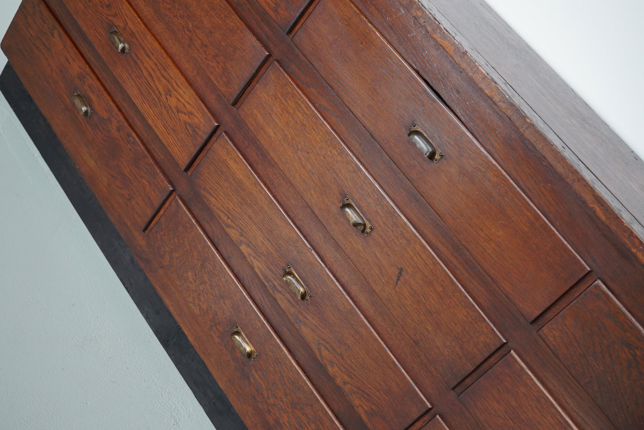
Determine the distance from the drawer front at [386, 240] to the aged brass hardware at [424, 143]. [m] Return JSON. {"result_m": 0.18}
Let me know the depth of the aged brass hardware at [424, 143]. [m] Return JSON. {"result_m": 1.28}
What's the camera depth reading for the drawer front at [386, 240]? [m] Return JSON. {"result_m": 1.35}
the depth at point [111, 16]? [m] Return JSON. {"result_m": 1.68}
